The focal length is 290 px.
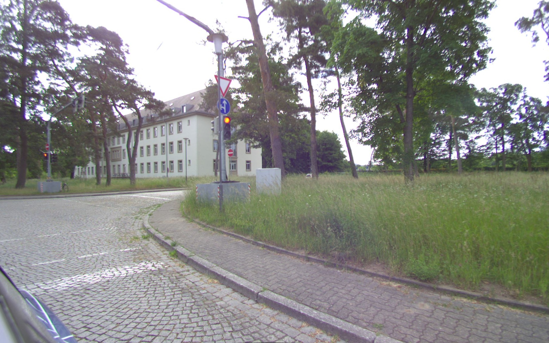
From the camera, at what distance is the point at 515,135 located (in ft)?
255

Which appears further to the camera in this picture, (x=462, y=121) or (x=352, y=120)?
(x=462, y=121)

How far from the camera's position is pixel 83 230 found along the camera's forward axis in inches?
312

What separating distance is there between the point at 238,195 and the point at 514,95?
97.6 m

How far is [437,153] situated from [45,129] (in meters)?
85.6

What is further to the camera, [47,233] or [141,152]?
[141,152]

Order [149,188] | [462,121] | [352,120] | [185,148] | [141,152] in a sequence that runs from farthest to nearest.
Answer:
[141,152] → [185,148] → [462,121] → [149,188] → [352,120]

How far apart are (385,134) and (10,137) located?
102ft

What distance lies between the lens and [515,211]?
3585mm

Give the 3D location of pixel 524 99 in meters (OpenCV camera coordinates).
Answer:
(68.47, -18.59, 76.93)

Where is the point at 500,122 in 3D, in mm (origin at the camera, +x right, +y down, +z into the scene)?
(63395, -12957, 78655)

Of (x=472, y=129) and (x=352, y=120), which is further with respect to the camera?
(x=472, y=129)

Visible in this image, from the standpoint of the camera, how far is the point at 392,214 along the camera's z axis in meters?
4.98

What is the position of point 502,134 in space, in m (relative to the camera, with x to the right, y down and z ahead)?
(62.83, -9.44, 77.04)

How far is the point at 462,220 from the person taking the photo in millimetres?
4233

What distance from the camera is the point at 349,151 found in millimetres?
33465

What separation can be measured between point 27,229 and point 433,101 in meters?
21.4

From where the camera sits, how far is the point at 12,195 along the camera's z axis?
22.9 metres

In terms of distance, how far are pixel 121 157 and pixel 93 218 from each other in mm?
65318

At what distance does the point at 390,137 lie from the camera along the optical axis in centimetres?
1999

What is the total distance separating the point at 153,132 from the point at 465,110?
180 feet

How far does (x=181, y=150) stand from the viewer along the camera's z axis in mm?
51954

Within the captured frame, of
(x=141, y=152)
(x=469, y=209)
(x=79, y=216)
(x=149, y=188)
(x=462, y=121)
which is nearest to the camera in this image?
(x=469, y=209)
